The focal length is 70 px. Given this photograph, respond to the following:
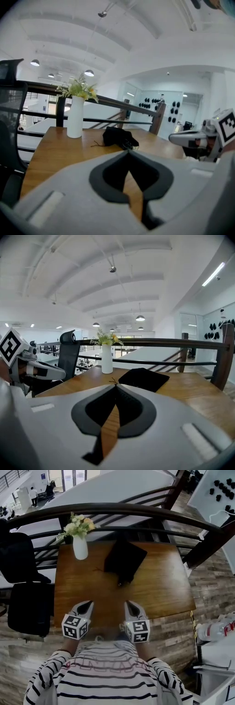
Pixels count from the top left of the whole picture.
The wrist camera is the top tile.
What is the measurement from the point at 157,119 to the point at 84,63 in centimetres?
518.7

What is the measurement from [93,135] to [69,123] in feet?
0.641

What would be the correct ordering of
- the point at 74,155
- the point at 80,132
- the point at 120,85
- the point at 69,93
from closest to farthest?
the point at 74,155 < the point at 69,93 < the point at 80,132 < the point at 120,85

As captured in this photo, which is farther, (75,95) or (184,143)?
(75,95)

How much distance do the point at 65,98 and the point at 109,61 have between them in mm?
4466

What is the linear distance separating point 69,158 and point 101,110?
2.033m

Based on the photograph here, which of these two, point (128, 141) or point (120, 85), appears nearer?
point (128, 141)

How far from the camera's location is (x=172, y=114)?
3.051 meters

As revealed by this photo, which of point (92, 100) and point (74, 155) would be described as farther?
point (92, 100)

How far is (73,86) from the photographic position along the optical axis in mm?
342

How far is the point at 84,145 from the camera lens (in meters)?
0.380

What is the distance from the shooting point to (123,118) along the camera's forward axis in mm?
2724

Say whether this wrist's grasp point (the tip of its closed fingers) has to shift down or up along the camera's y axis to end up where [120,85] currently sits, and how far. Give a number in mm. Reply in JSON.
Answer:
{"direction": "up", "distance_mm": 1839}

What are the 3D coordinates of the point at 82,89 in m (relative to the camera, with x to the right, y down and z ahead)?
(-0.219, -0.170, 0.393)

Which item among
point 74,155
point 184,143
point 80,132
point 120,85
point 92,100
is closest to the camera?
point 184,143

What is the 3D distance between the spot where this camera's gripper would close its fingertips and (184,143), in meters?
0.143

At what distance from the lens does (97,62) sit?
3.655 meters

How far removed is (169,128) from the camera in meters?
3.125

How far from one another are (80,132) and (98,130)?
0.602ft

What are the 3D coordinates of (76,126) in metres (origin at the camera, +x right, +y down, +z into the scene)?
(-0.266, 0.057, 0.419)

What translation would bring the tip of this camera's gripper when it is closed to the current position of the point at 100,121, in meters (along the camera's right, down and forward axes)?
(-0.212, -0.009, 0.656)

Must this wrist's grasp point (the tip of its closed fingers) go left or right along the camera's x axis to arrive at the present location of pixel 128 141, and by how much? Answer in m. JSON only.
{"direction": "right", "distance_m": 0.051}

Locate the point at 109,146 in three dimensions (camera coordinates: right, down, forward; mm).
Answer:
(-54, 184, 428)

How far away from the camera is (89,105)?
2.020 m

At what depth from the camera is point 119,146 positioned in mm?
433

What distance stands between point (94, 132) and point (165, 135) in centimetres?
399.4

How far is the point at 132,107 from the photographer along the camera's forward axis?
0.925 metres
